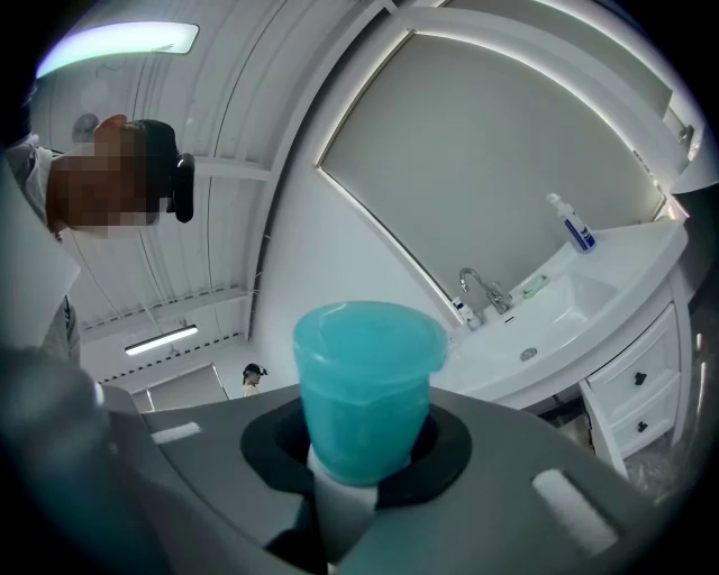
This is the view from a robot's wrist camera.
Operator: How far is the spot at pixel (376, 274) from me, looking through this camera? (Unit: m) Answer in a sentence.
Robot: In this image, the depth of the spot at pixel (376, 274) is roughly 1.017 m.
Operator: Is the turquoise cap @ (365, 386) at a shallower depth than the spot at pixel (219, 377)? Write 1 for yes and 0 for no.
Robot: 1
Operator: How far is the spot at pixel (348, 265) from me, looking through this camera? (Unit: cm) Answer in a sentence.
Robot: The spot at pixel (348, 265) has a depth from the camera of 114.7 cm.
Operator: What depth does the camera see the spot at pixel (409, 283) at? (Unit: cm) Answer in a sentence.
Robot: Looking through the camera, the spot at pixel (409, 283) is about 89.9 cm away.
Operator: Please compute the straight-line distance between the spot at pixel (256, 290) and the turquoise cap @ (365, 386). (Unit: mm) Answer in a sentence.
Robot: The estimated distance from the turquoise cap @ (365, 386) to the spot at pixel (256, 290) is 2841 mm.
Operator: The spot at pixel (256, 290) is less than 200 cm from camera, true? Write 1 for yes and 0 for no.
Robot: 0
